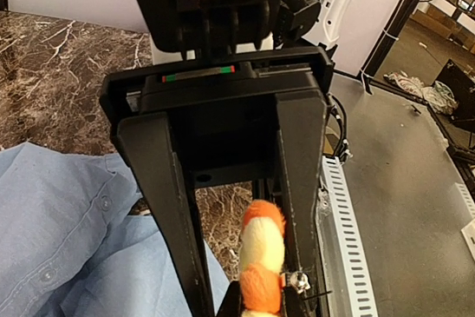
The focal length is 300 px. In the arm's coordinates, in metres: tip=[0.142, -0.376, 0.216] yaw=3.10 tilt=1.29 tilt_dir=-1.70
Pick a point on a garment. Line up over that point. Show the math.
Garment: at (74, 271)
Spot straight below the gripper: (254, 295)
Error right in the picture ~ -0.100 m
Error up in the picture ~ 0.036 m
Picture right, in the arm's axes = (cos(yaw), sin(yaw)) = (cos(3.10), sin(3.10)) = (-0.999, 0.042)
Picture up, in the arm's axes = (-sin(yaw), cos(yaw)) = (-0.042, -0.999)
Move = error right * picture right + error up * picture up = -0.100 * (-0.999, 0.042) + 0.036 * (-0.042, -0.999) = (0.098, -0.040) m
Goal = tip + move = (0.142, -0.376) + (0.098, -0.040) = (0.240, -0.416) m
Length of the move = sqrt(0.098**2 + (-0.040)**2) = 0.106 m
Lined up to begin with (within 0.02 m)? 0.106 >= 0.02, so no
